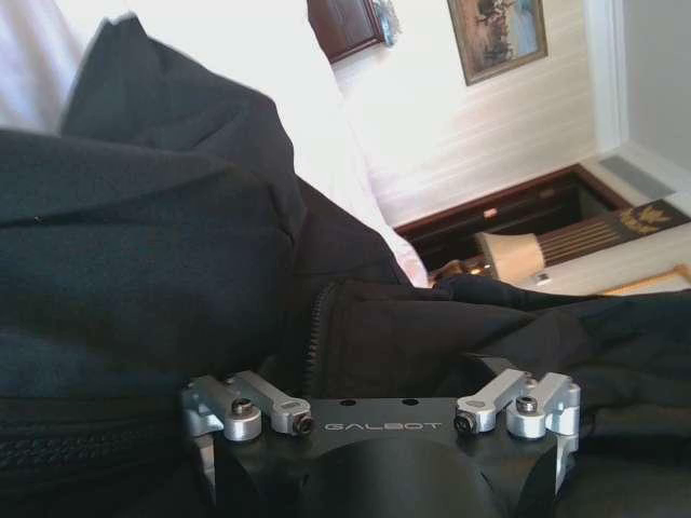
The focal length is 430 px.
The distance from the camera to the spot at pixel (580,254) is 275.8 cm.
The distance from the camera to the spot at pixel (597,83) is 328.7 cm.
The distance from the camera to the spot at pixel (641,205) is 286.2 cm.
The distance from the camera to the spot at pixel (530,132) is 349.8 cm.
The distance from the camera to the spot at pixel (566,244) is 287.5 cm.
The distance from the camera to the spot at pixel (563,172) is 360.8 cm.
